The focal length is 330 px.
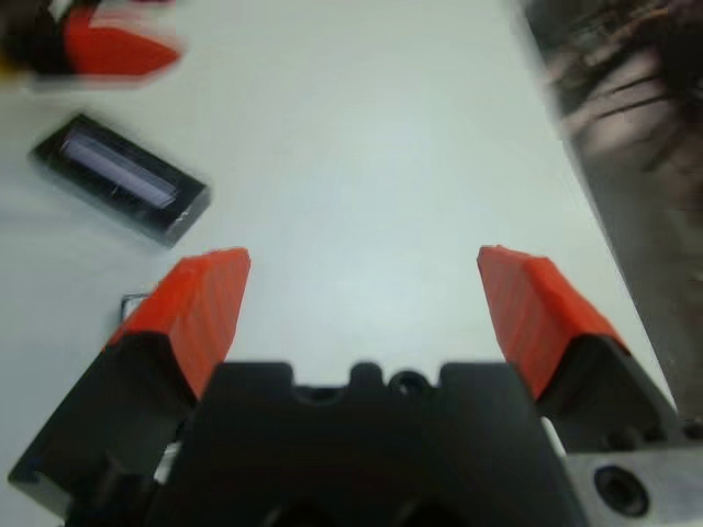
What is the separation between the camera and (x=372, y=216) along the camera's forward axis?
0.35 metres

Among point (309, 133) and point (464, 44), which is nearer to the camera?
point (309, 133)

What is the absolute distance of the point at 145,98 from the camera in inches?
11.64

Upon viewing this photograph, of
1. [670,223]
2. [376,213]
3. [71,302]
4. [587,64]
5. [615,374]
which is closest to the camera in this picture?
[615,374]

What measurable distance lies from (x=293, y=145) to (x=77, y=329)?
245 millimetres

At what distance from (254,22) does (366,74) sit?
143 millimetres

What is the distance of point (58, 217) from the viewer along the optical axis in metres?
0.24

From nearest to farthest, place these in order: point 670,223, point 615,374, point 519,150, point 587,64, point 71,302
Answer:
1. point 615,374
2. point 71,302
3. point 519,150
4. point 670,223
5. point 587,64

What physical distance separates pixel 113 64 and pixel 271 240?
15.6 centimetres

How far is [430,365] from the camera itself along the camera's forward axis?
1.016ft

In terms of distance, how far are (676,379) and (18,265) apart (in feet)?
8.64

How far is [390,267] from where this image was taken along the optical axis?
333 mm

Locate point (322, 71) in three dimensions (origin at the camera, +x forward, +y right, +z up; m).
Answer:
(0.393, -0.048, 0.255)

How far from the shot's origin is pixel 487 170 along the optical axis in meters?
0.45

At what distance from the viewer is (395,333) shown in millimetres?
308

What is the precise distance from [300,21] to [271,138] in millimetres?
201

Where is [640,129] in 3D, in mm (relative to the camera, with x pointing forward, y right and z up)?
(2683, 2327, 1292)

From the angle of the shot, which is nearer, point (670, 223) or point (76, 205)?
point (76, 205)

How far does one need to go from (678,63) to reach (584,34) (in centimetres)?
105.4

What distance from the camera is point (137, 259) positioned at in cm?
24.7

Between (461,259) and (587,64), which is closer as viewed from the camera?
(461,259)

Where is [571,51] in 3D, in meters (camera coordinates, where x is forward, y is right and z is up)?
(2.862, 1.863, 2.068)

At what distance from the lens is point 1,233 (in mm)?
218
